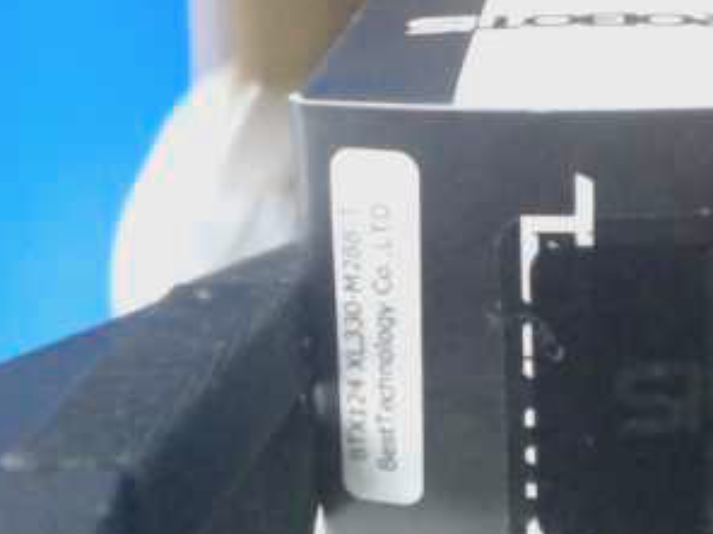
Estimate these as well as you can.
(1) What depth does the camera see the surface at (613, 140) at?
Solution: 5.0 inches
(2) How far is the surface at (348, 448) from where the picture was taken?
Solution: 5.6 inches
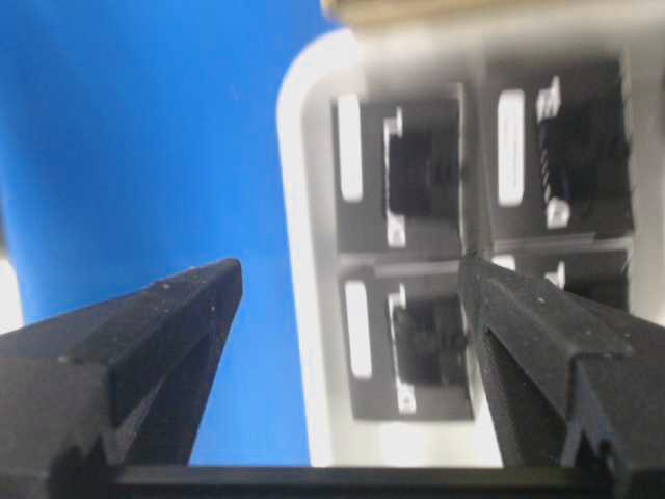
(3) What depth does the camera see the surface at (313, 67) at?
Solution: 10.4 inches
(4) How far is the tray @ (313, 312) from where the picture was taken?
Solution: 11.4 inches
